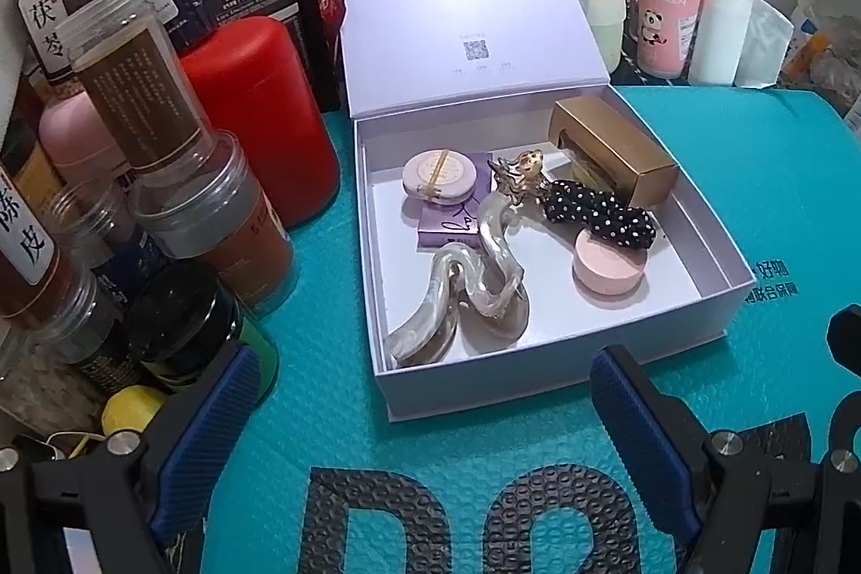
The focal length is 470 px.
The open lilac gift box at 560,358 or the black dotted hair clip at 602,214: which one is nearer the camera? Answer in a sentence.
Between the open lilac gift box at 560,358 and the black dotted hair clip at 602,214, the one more in the foreground is the open lilac gift box.

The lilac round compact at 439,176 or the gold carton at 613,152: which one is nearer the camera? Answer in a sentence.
Between the lilac round compact at 439,176 and the gold carton at 613,152, the one more in the foreground is the gold carton.

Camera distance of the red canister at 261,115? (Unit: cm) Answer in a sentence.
The red canister at 261,115 is at a depth of 29.8 cm.

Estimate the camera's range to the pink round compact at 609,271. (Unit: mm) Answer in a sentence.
The camera sees the pink round compact at 609,271 at a depth of 277 mm.

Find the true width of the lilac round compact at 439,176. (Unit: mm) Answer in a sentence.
For the lilac round compact at 439,176, the width is 55 mm.

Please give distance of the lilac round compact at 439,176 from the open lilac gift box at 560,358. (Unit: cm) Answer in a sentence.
In the real scene, the lilac round compact at 439,176 and the open lilac gift box at 560,358 are separated by 16.8 cm, point to point.

